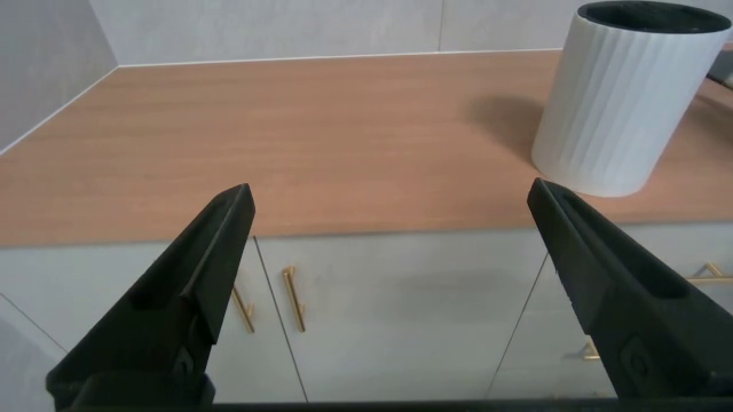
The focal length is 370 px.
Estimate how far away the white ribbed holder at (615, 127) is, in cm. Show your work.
Actual size: about 19.5 cm
Endpoints: (592, 193), (649, 32)
Size in the image = sqrt((649 - 592)^2 + (193 - 32)^2) = 171 px
Depth = focal length * actual size / size in the image = 370 * 19.5 / 171 = 42.2 cm
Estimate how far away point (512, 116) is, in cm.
67.9
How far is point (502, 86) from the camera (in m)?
0.79
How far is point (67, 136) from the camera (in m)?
0.64
